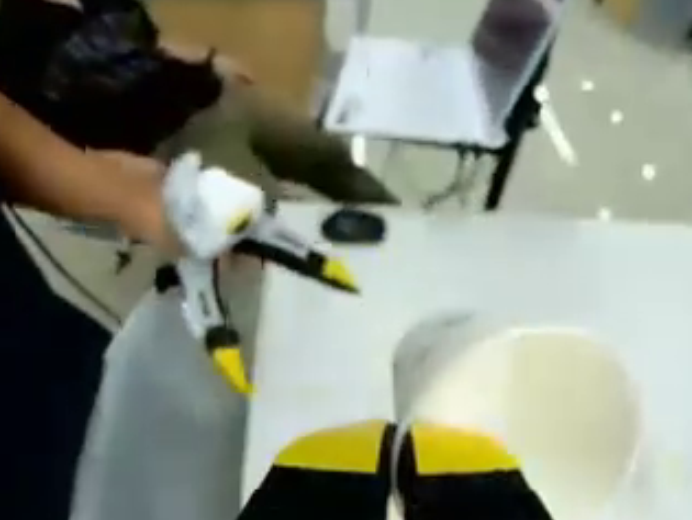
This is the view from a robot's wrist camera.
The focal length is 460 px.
Give the 3D distance separating the spot at pixel <124, 477> and the spot at pixel <565, 102>. Measure in inches. Answer in JSON.
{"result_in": 131.9}
Estimate the camera's range to the spot at pixel <624, 253>. Measure in inches. Answer in JSON.
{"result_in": 28.0}
how far between the spot at pixel <350, 308> and the spot at pixel <624, 253>
Measure in inches. Answer in JSON.
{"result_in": 19.4}
please estimate depth for the spot at pixel <356, 69>
Measure in inches. Answer in JSON.
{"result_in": 30.5}
Work out whether the spot at pixel <635, 38> or the spot at pixel <350, 308> is the more distant one. Answer in JSON.
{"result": "spot at pixel <635, 38>"}
From the camera's point of view, is the spot at pixel <124, 477> more than 19 inches away? Answer in JSON.
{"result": false}
Tell me the distance between the camera and the spot at pixel <71, 93>. Measure in inches. Answer in JSON.
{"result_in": 32.6}
Could you estimate how far the spot at pixel <565, 102> is from the camera? Measure in inches. Answer in JSON.
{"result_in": 114.2}
